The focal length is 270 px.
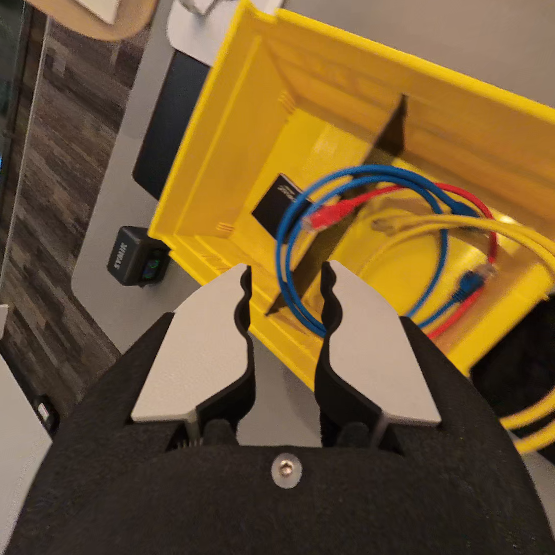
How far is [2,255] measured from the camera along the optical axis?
8.240 feet

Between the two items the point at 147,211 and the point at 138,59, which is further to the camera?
the point at 138,59

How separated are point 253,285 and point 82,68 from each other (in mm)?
2255

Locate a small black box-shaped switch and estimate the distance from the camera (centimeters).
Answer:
(275,202), 29.3 centimeters

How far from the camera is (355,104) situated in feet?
0.77

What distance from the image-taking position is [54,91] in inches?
74.54

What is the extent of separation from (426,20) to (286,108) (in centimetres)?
14.3

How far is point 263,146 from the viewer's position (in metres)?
0.30

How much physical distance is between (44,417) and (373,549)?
3.03 metres

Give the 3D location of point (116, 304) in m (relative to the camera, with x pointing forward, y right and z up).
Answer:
(0.478, -0.278, -0.046)

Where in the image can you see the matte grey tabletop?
[454, 7]

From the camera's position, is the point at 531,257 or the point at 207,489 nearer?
the point at 207,489

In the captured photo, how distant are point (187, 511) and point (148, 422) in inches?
0.92

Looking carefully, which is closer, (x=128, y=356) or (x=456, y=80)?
(x=128, y=356)

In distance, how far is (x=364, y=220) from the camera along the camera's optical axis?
26.8cm

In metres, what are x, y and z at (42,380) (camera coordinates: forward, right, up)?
(2.306, -1.946, -0.856)

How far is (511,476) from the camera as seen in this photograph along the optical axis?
0.162 ft

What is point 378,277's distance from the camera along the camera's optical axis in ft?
0.87

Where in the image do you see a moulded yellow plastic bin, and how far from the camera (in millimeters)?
[316, 79], 238 millimeters

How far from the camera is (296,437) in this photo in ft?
1.06
